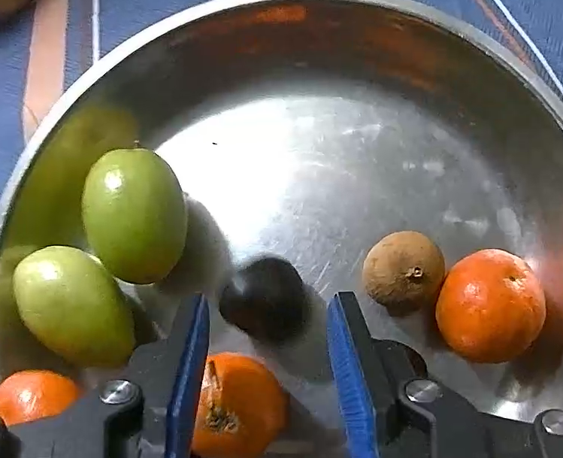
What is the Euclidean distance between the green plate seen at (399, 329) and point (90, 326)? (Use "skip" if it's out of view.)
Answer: skip
Need depth of the dark plum seen at (267, 299) from the camera. (Use "skip" if it's out of view.)
Answer: About 143 millimetres.
How far apart, point to point, are point (82, 256) and the brown round fruit seen at (404, 273)? (Use "skip" if it's out of view.)
Answer: About 109 millimetres.
Locate an orange with one point. (Use "skip" if it's out of view.)
Answer: (490, 304)
